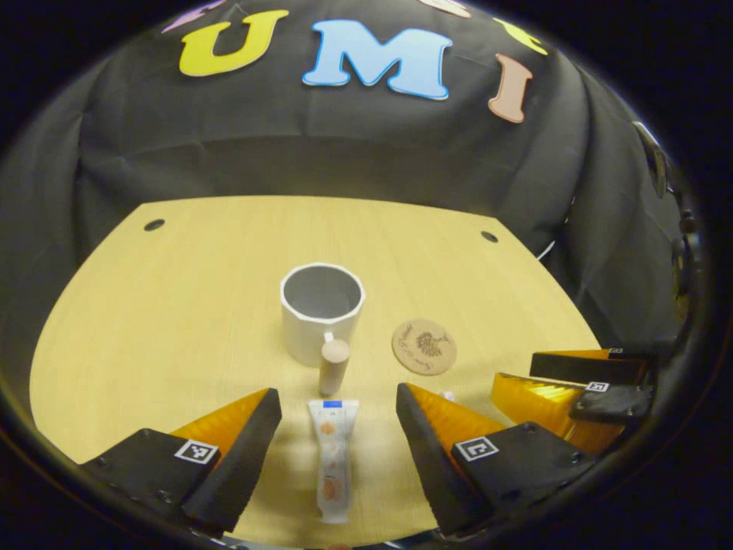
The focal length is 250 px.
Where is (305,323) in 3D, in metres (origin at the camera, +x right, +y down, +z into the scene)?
(-0.052, 0.048, 0.202)

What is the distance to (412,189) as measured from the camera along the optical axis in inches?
25.29

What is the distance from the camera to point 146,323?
9.48 inches

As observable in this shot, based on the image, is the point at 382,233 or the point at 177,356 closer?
the point at 177,356

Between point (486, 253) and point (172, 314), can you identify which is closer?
point (172, 314)

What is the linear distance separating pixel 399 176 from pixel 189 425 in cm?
68.6

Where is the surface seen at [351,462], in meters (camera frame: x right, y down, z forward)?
(-0.007, 0.210, 0.173)

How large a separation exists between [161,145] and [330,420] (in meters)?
0.828

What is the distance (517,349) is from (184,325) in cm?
51.6

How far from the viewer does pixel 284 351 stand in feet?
0.887

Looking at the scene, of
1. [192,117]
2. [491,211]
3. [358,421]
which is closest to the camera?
[358,421]

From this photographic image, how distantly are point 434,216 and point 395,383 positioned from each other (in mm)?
551

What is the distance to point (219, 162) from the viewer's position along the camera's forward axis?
0.506 metres

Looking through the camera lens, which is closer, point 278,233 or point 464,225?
point 278,233

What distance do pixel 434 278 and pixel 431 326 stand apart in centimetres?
13.1

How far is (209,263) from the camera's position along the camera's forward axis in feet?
1.200

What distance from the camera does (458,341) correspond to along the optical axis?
0.333 meters

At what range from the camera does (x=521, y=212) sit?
27.02 inches

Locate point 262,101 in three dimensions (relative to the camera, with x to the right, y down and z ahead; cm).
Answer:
(-23.3, -48.4, 41.0)

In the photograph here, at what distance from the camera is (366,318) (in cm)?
33.8

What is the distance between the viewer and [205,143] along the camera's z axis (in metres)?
0.455

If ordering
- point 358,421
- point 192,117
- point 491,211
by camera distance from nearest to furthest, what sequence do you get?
point 358,421
point 192,117
point 491,211

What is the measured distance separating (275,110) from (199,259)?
44.1 centimetres
